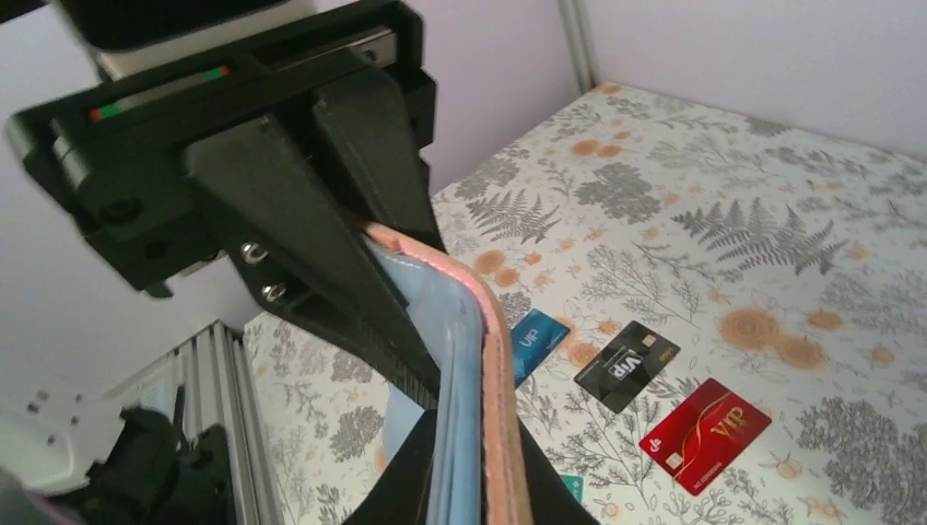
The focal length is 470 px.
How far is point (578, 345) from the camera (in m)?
0.458
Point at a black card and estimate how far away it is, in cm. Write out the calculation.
Pixel: (638, 352)
Edge pixels: (607, 346), (647, 383)
Apparent size = √((647 − 607)² + (383 − 346)²) = 54 px
True size ≈ 4.9 cm
Distance from the camera = focal length × true size / apparent size = 470 × 4.9 / 54 = 42.6 cm
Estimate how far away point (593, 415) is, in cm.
40.4
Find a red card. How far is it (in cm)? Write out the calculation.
Pixel: (716, 423)
Edge pixels: (667, 470), (741, 397)
Apparent size = √((741 − 667)² + (470 − 397)²) = 104 px
True size ≈ 8.4 cm
Distance from the camera = focal length × true size / apparent size = 470 × 8.4 / 104 = 38.0 cm
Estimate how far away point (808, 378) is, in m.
0.360
